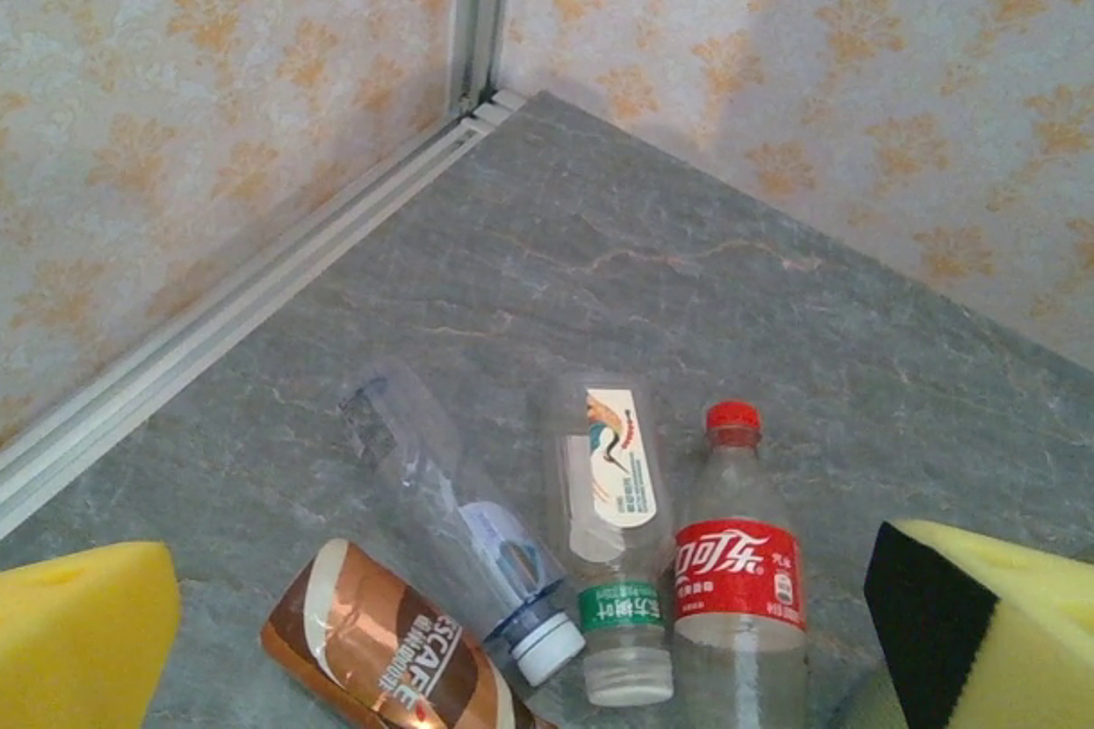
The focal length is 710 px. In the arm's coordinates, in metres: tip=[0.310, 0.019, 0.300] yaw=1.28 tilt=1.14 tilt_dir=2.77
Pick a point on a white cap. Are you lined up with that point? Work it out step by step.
White cap: at (552, 643)
Where the gripper would land if lowered vertically: below the picture
Gap right in the picture ≈ 0.056 m
Gap up in the picture ≈ 0.049 m
Picture right, in the arm's axes = (cos(yaw), sin(yaw)) = (cos(1.28), sin(1.28)) = (0.287, 0.958)
Picture up, in the arm's axes = (-sin(yaw), cos(yaw)) = (-0.958, 0.287)
Move = gap right · picture right + gap up · picture up = 0.056 · (0.287, 0.958) + 0.049 · (-0.958, 0.287) = (-0.031, 0.068) m
Target = tip + move = (0.310, 0.019) + (-0.031, 0.068) = (0.279, 0.087) m
Length of the move = √((-0.031)² + 0.068²) = 0.075 m
Lined up (within 0.02 m)? 0.075 ≥ 0.02, so no
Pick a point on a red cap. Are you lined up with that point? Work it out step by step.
Red cap: at (732, 413)
Where the gripper would land if lowered vertically: below the picture
Gap right in the picture ≈ 0.166 m
Gap up in the picture ≈ 0.176 m
Picture right, in the arm's axes = (cos(yaw), sin(yaw)) = (cos(1.28), sin(1.28)) = (0.287, 0.958)
Picture up, in the arm's axes = (-sin(yaw), cos(yaw)) = (-0.958, 0.287)
Move = gap right · picture right + gap up · picture up = 0.166 · (0.287, 0.958) + 0.176 · (-0.958, 0.287) = (-0.121, 0.210) m
Target = tip + move = (0.310, 0.019) + (-0.121, 0.210) = (0.189, 0.229) m
Length of the move = √((-0.121)² + 0.210²) = 0.242 m
Lined up (within 0.02 m)? 0.242 ≥ 0.02, so no
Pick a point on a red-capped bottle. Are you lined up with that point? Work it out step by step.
Red-capped bottle: at (741, 607)
Where the gripper would land if lowered vertically: below the picture
Gap right in the picture ≈ 0.142 m
Gap up in the picture ≈ 0.063 m
Picture right, in the arm's axes = (cos(yaw), sin(yaw)) = (cos(1.28), sin(1.28)) = (0.287, 0.958)
Picture up, in the arm's axes = (-sin(yaw), cos(yaw)) = (-0.958, 0.287)
Move = gap right · picture right + gap up · picture up = 0.142 · (0.287, 0.958) + 0.063 · (-0.958, 0.287) = (-0.020, 0.154) m
Target = tip + move = (0.310, 0.019) + (-0.020, 0.154) = (0.290, 0.173) m
Length of the move = √((-0.020)² + 0.154²) = 0.155 m
Lined up (within 0.02 m)? 0.155 ≥ 0.02, so no
